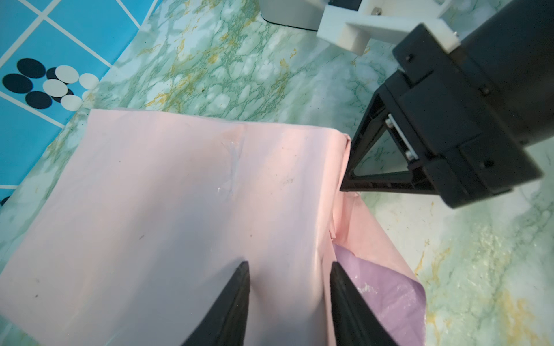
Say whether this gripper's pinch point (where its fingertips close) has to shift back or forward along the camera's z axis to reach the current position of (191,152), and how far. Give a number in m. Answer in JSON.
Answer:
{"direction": "forward", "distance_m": 0.026}

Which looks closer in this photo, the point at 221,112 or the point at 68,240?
the point at 68,240

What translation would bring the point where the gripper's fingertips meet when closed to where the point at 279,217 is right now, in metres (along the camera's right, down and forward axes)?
(-0.004, -0.025, 0.000)

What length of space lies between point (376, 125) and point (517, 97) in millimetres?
59

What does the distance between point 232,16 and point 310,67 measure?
15.3cm

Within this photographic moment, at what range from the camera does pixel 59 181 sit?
140 millimetres

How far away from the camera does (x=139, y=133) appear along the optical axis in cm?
13.5

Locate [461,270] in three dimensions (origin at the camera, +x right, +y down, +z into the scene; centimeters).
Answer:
(12.0, 7.2, 13.5)

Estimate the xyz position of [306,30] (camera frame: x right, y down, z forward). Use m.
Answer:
(0.021, -0.146, 0.235)

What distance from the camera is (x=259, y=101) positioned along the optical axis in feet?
0.718

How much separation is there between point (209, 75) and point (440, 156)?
0.259m

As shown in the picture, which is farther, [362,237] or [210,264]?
[362,237]

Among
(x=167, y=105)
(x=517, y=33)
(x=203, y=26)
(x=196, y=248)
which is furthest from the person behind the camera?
(x=203, y=26)

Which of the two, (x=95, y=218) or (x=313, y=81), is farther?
(x=313, y=81)

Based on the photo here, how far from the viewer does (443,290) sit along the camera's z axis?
13.4cm

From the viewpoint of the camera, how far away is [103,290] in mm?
106

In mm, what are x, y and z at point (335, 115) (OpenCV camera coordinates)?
(46, -42, 193)

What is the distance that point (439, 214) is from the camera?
148 millimetres

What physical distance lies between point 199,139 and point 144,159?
0.041 meters

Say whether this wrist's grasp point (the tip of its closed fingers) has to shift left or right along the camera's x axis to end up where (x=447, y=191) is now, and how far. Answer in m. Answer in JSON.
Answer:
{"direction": "right", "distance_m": 0.064}

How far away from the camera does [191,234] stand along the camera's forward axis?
0.103 m

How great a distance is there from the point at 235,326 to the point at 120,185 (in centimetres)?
11.2

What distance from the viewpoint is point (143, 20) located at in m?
0.350

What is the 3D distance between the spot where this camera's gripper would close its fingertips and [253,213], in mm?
31

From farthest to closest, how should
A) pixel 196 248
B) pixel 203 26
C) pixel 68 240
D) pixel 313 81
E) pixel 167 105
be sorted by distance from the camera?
1. pixel 203 26
2. pixel 167 105
3. pixel 313 81
4. pixel 68 240
5. pixel 196 248

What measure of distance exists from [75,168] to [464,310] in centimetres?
28.4

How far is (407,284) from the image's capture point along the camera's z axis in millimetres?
138
